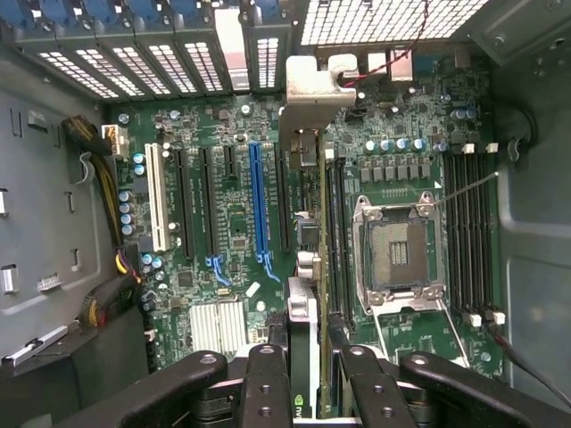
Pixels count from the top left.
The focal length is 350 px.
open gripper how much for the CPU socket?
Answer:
Something like 7.7 centimetres.
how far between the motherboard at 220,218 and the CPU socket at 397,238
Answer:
Estimated: 15.0 centimetres.
